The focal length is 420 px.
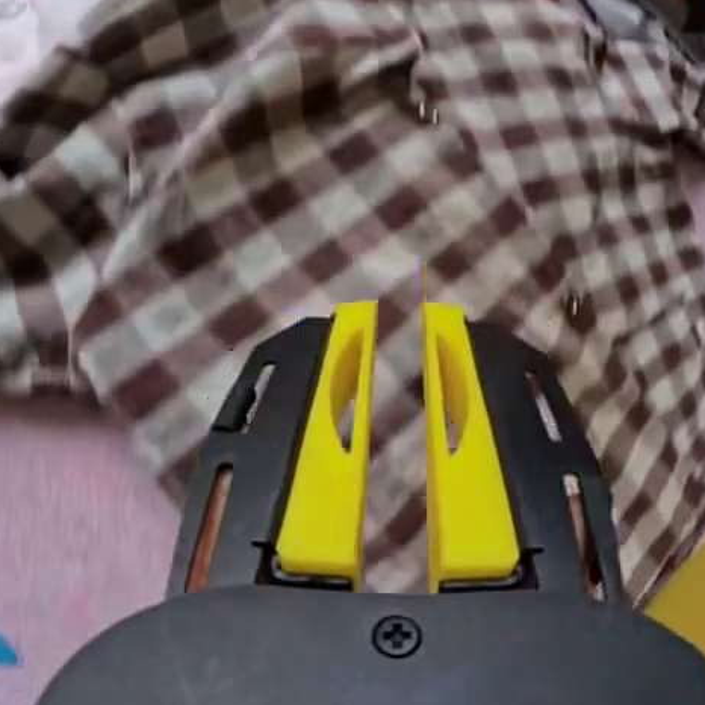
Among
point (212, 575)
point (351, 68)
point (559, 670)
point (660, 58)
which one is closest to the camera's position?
point (559, 670)

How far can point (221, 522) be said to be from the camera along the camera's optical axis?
0.070 metres

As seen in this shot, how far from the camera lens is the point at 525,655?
0.045m

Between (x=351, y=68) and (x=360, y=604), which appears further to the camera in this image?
(x=351, y=68)

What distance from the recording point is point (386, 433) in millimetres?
194

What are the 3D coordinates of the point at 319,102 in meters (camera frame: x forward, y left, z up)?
(0.200, 0.019, 0.131)

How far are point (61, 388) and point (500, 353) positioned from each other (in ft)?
0.652

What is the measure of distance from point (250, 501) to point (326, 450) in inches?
0.70

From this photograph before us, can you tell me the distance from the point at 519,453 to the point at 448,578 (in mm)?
29

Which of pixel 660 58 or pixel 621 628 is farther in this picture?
pixel 660 58

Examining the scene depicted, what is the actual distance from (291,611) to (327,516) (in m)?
0.021

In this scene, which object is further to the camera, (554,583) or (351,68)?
(351,68)

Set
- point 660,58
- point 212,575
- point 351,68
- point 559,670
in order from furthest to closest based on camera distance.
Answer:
point 660,58 → point 351,68 → point 212,575 → point 559,670

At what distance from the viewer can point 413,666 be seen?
46 mm

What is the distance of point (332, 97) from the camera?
200 millimetres

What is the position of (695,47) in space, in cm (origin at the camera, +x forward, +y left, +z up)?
(36.6, -47.0, 41.5)

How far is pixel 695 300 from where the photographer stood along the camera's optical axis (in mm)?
357

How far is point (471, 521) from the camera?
6.9 centimetres

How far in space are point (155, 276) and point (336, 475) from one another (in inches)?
5.72

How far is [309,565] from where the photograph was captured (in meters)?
0.065

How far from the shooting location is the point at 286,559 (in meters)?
0.066

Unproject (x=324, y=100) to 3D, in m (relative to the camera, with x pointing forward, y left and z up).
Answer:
(0.200, 0.017, 0.132)

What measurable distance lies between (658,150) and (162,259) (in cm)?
46.7
